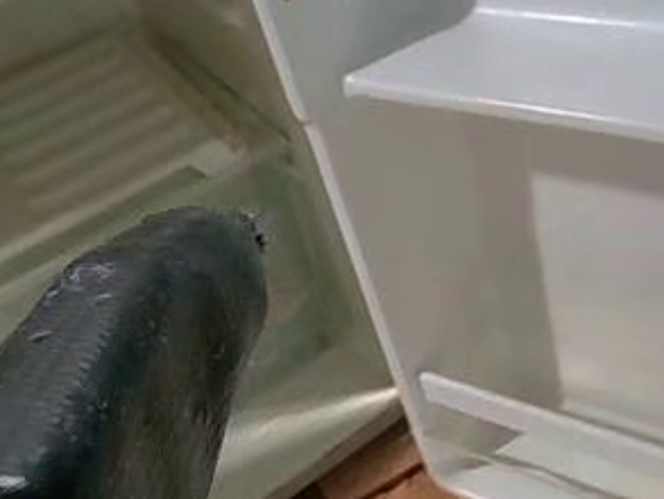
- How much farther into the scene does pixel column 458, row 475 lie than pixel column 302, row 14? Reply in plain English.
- Looks like 22 cm.
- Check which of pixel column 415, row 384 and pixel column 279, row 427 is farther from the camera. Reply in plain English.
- Looks like pixel column 279, row 427.
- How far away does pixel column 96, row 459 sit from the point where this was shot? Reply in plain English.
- About 7 cm.
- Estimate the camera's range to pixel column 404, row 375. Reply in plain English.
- 56 cm from the camera.
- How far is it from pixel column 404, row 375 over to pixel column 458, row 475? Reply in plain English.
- Best guess: 12 cm.
